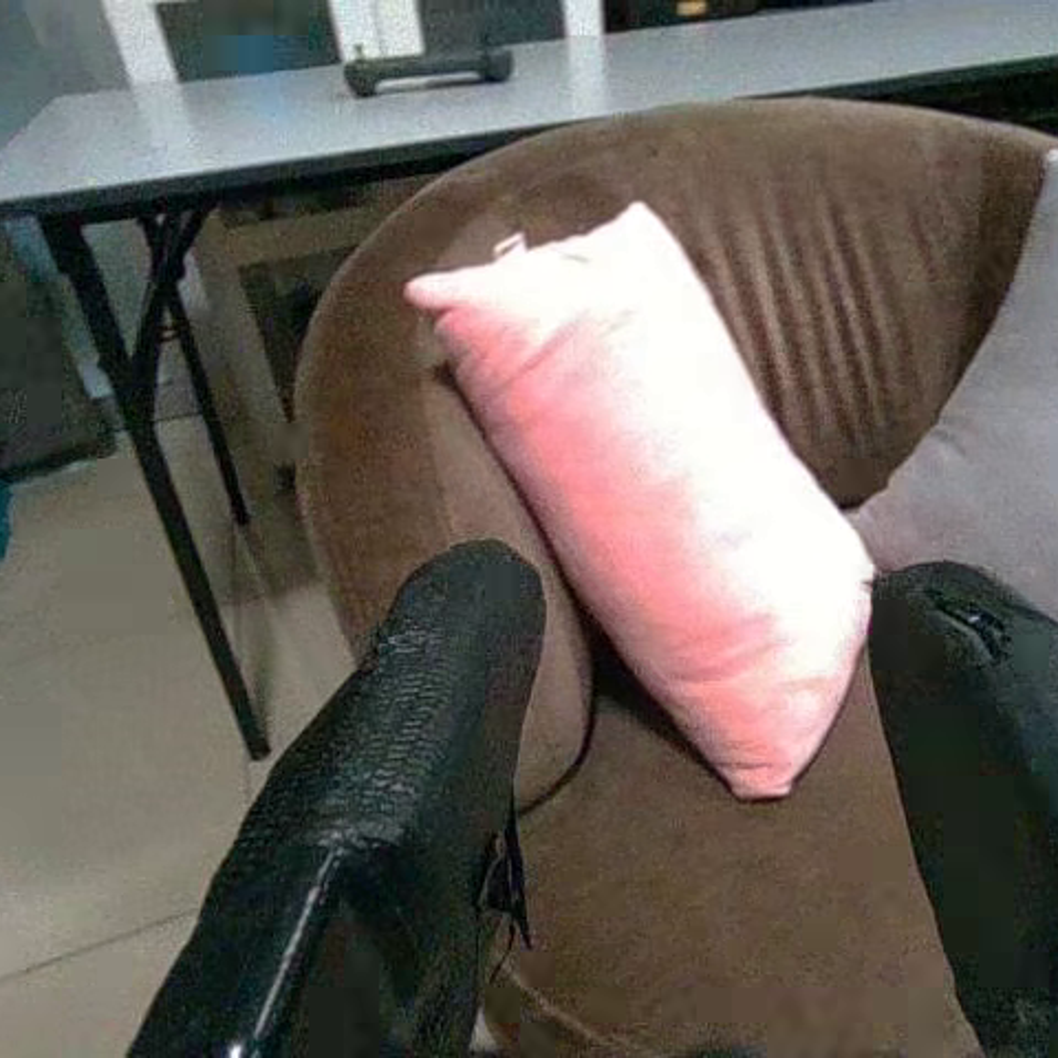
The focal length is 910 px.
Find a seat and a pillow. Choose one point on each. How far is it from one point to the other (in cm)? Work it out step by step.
Seat: pixel (849, 232), depth ≈ 87.1 cm
Pillow: pixel (693, 530), depth ≈ 60.6 cm
Gap in the image plane ≈ 33.2 cm
Depth gap = 87.1 − 60.6 = 26.5 cm
Distance = √(gap in the image plane² + depth gap²) = √(33.2² + 26.5²) = 42.5 cm
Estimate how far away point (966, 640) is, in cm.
7.8
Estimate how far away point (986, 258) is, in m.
0.876
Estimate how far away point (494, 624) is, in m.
0.081
